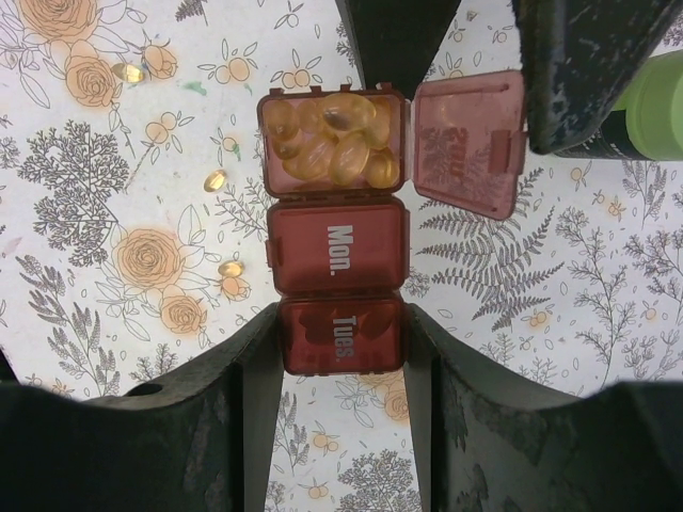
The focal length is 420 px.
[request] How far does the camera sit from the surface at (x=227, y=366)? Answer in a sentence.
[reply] The depth of the surface at (x=227, y=366) is 88 mm.
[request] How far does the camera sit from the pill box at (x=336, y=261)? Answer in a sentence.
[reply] The depth of the pill box at (x=336, y=261) is 118 mm.
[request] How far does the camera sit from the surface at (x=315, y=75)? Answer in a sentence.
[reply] The depth of the surface at (x=315, y=75) is 248 mm.
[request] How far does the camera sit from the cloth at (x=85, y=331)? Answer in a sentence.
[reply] The depth of the cloth at (x=85, y=331) is 269 mm.
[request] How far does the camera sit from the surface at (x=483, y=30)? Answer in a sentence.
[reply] The depth of the surface at (x=483, y=30) is 255 mm.
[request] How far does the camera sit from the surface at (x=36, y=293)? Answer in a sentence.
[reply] The depth of the surface at (x=36, y=293) is 259 mm.
